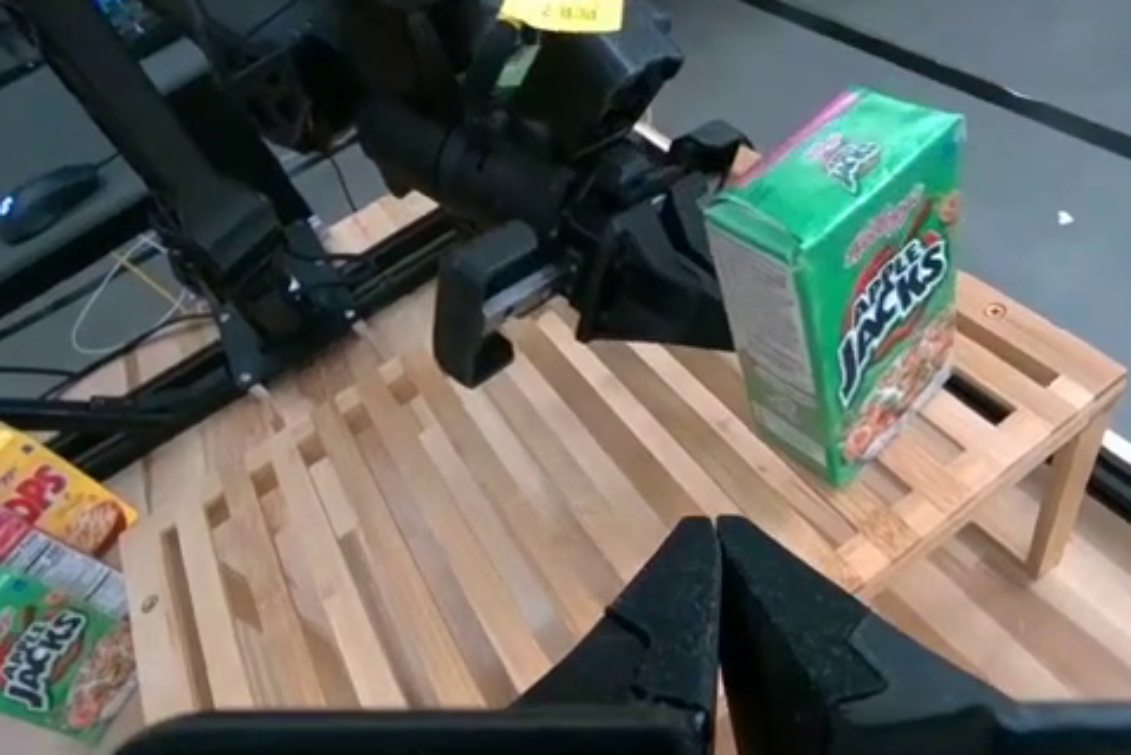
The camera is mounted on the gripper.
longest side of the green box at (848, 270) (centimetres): 13.3
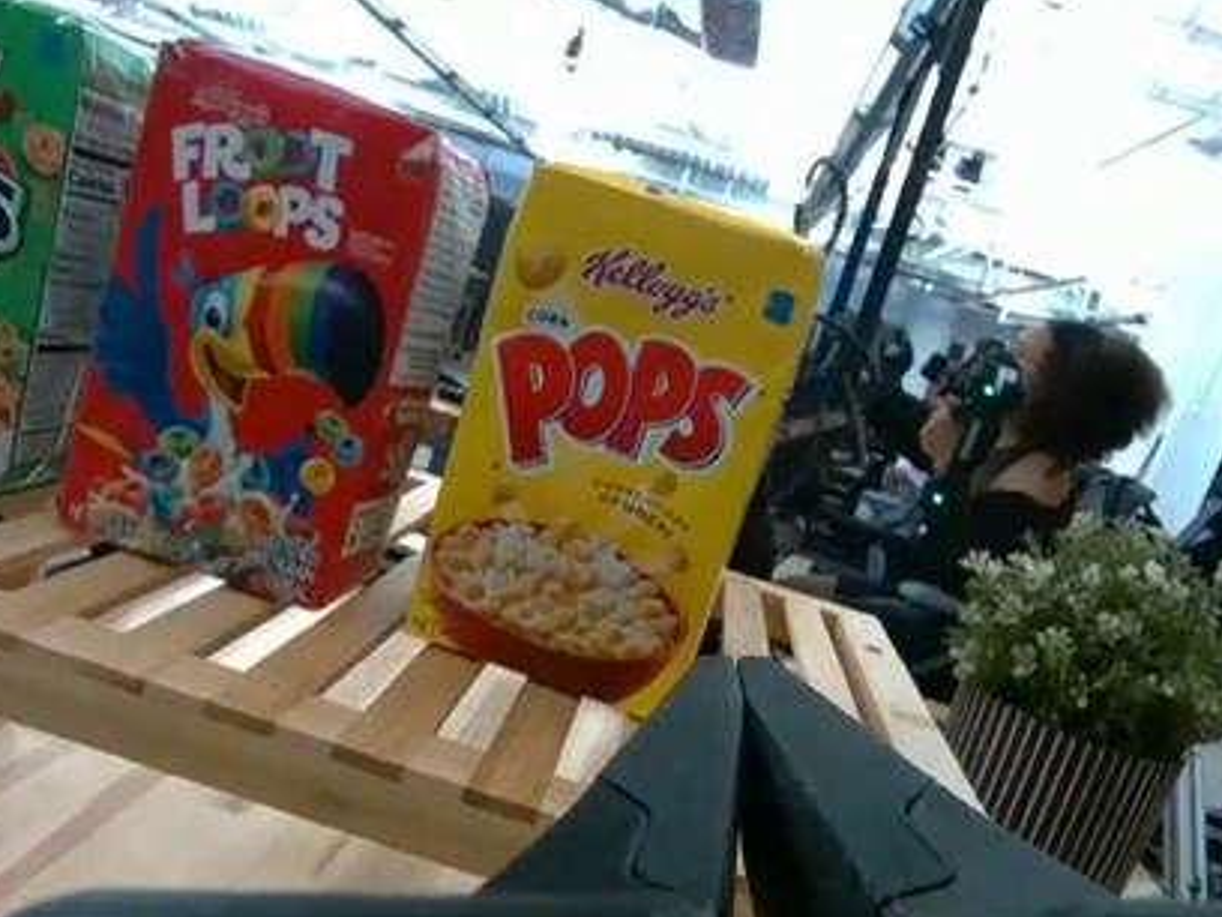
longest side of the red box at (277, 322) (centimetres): 11.8
